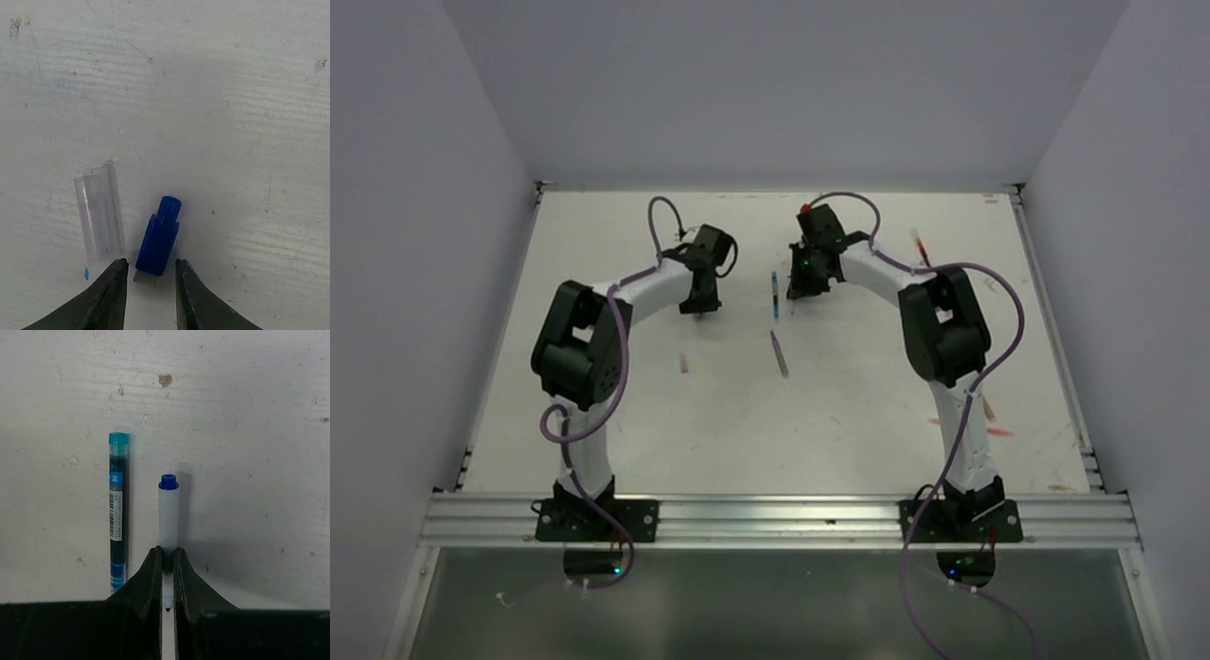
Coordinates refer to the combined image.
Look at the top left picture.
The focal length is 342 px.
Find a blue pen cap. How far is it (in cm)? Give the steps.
Location: (159, 237)
Endpoints: (148, 273), (172, 197)
Size in pixels = √((172 − 148)² + (273 − 197)²) = 80 px
Real size ≈ 3.6 cm
Distance = focal length × real size / size in pixels = 342 × 3.6 / 80 = 15.4 cm
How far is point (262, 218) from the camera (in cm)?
14.8
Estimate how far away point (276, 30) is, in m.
0.128
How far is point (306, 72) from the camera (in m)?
0.131
